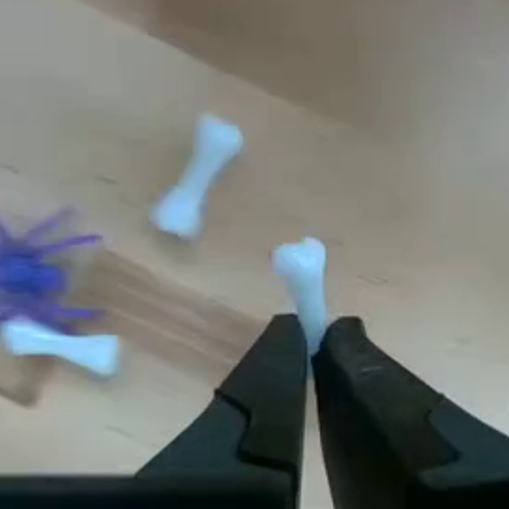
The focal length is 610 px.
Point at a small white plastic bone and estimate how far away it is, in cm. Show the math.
Position in the image: (178, 214)
Opposite edges: (170, 232), (226, 122)
Apparent size = √((226 - 170)² + (232 - 122)²) = 123 px
Physical size ≈ 2.6 cm
Depth = focal length · physical size / apparent size = 610 · 2.6 / 123 = 12.9 cm
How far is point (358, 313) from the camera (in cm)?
13.1
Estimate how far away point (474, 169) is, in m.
0.122
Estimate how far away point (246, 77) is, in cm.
12.0
